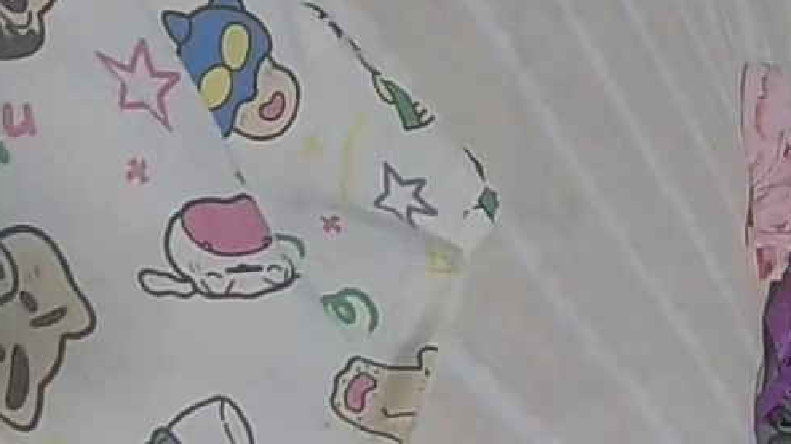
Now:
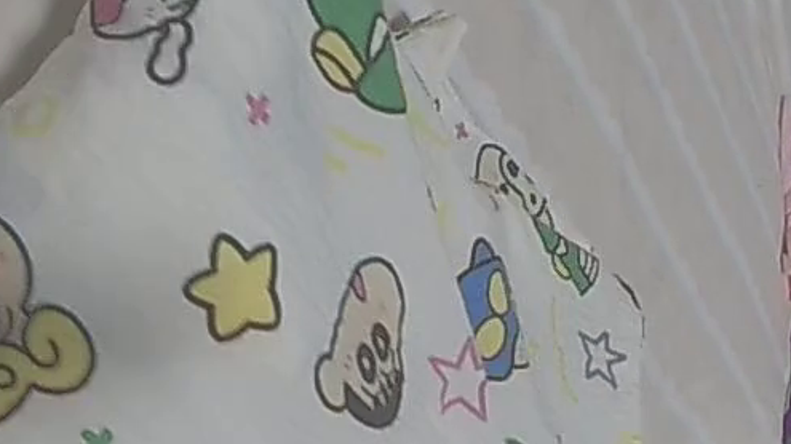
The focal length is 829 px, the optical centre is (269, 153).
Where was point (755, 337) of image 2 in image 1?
[709, 306]
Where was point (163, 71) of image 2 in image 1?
moved
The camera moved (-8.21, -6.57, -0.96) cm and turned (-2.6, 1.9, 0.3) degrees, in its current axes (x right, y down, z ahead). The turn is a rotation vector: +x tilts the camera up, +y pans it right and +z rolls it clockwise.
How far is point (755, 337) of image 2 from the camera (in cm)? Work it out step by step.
In image 1: (709, 306)
Lens distortion: too large to triangulate
Depth ~ 64.9 cm
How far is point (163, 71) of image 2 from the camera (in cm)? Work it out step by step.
In image 1: it moved, so can't triangulate
Depth ~ 17.7 cm
